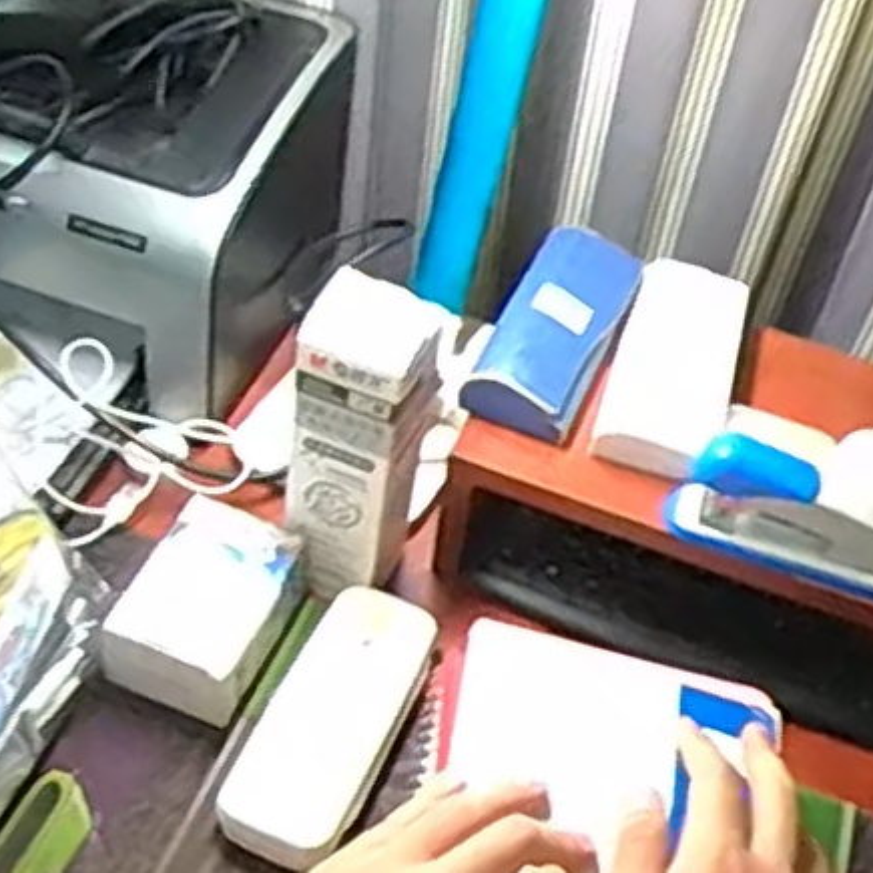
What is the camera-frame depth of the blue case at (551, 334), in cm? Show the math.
Edges: (602, 236), (506, 428)
True size parallel to the image plane ≈ 12.3 cm
Size in pixels = √((602 − 506)² + (428 − 236)²) = 215 px
Focal length ≈ 1280 px
Distance = focal length × true size ÷ size in pixels = 1280 × 12.3 ÷ 215 = 73.2 cm
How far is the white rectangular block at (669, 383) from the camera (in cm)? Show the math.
Edges: (702, 267), (644, 472)
True size parallel to the image plane ≈ 12.1 cm
Size in pixels = √((702 − 644)² + (472 − 267)²) = 213 px
Distance = focal length × true size ÷ size in pixels = 1280 × 12.1 ÷ 213 = 72.7 cm
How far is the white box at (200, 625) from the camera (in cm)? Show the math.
Edges: (254, 515), (145, 698)
True size parallel to the image plane ≈ 11.1 cm
Size in pixels = √((254 − 145)² + (698 − 515)²) = 213 px
Distance = focal length × true size ÷ size in pixels = 1280 × 11.1 ÷ 213 = 66.7 cm
